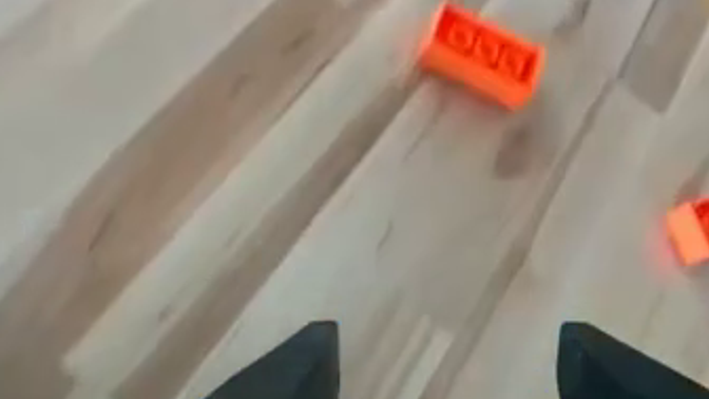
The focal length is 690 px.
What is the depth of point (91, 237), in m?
0.289
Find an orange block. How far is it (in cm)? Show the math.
Location: (488, 60)
Opposite edges: (430, 31), (536, 83)
Size in the image = sqrt((536 - 430)^2 + (83 - 31)^2) = 118 px
True size ≈ 6.5 cm
Depth = focal length * true size / size in the image = 690 * 6.5 / 118 = 38.0 cm
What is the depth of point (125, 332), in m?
0.281
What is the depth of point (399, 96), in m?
0.367
